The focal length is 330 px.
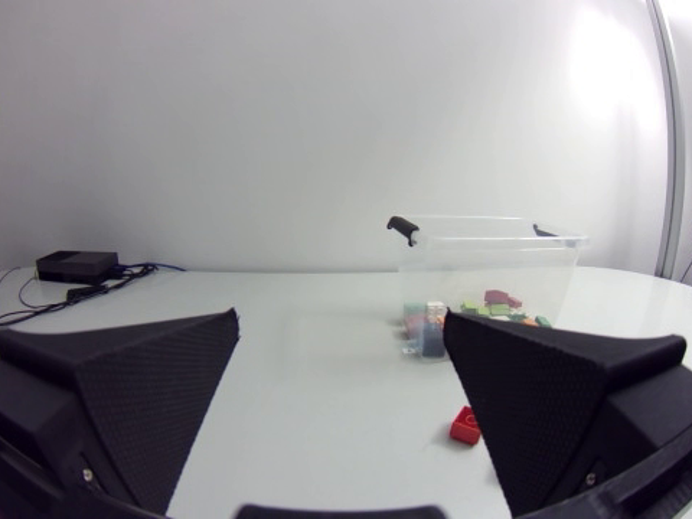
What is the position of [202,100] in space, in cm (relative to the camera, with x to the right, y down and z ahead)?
(-35.4, -38.7, 67.9)

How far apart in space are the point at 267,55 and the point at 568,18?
99.0cm

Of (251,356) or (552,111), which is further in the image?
(552,111)

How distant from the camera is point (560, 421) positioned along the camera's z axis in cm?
4.8

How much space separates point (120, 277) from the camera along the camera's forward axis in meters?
0.679

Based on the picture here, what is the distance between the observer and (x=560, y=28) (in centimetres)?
68.0

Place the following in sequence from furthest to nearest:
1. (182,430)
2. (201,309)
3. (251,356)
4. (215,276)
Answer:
(215,276), (201,309), (251,356), (182,430)

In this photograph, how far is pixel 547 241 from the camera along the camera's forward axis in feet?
1.211

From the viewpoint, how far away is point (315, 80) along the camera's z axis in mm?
692

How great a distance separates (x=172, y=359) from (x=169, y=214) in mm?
809

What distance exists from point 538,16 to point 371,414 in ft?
3.694

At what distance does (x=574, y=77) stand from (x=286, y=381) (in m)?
1.132

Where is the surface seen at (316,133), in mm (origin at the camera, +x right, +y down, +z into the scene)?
(-70, -297, 729)

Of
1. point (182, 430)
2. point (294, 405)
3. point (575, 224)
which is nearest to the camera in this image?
point (182, 430)

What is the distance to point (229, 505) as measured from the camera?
19.8 centimetres

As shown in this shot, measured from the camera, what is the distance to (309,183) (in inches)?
29.95

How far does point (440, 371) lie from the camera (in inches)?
15.95

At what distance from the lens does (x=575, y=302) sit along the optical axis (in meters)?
0.593

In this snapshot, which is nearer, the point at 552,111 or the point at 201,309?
the point at 201,309

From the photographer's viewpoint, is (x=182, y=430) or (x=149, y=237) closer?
(x=182, y=430)

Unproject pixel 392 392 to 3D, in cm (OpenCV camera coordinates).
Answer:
(5.6, 15.9, 36.5)

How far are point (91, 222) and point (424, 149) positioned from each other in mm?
945

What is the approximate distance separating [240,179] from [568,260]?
70.3cm
